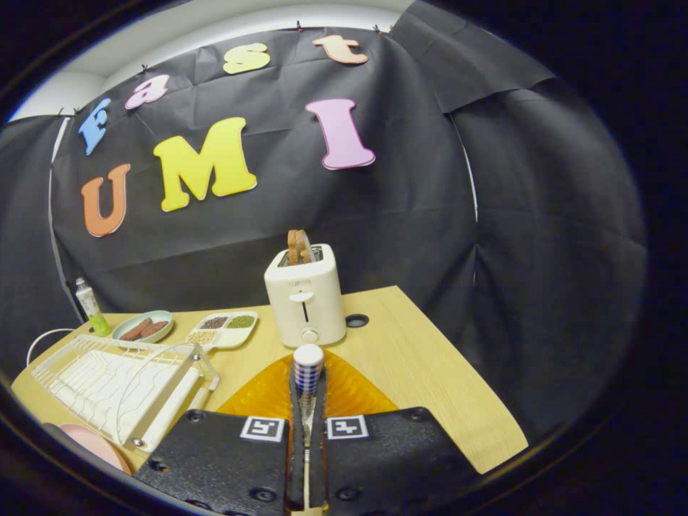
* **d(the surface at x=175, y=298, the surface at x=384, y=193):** 80.3 cm.
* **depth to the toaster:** 35.9 cm.
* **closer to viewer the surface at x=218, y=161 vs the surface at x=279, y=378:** The surface at x=279, y=378.
